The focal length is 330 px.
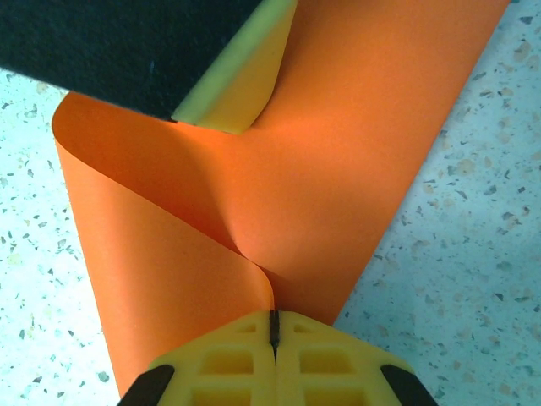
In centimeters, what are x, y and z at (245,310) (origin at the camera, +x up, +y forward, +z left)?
(-3.0, 9.4, 0.7)

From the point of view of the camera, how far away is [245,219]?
0.312ft

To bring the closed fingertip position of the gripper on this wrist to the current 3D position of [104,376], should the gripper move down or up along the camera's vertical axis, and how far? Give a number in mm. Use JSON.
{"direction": "down", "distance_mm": 19}

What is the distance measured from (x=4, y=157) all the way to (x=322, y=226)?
10.6 centimetres

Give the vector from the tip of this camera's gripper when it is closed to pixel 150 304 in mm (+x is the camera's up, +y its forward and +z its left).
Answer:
(7, 0, 36)

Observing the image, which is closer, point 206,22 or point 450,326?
point 206,22

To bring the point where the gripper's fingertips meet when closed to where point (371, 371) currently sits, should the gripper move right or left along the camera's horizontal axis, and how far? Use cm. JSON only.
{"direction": "right", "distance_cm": 1.7}

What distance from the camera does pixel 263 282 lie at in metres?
0.094

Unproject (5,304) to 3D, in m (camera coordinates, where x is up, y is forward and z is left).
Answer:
(-0.032, 0.107, 0.087)

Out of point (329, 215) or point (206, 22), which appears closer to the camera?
point (206, 22)

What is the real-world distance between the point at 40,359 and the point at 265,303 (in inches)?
3.02

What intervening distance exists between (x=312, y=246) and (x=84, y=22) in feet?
0.232

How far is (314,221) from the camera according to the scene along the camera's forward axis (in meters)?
0.092

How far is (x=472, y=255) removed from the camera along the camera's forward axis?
0.089 m

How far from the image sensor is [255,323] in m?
0.082

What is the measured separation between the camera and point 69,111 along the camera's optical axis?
0.323 ft

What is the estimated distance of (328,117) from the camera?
0.299ft

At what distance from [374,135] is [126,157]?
2.85 inches

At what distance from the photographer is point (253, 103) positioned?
82 millimetres

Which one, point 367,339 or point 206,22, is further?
point 367,339

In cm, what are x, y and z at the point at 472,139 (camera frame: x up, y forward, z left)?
(1.8, 8.9, -5.5)

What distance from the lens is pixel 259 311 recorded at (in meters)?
0.089

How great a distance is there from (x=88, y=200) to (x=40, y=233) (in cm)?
2.6

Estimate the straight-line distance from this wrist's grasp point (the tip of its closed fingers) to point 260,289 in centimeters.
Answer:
1.2

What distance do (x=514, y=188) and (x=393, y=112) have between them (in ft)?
0.126
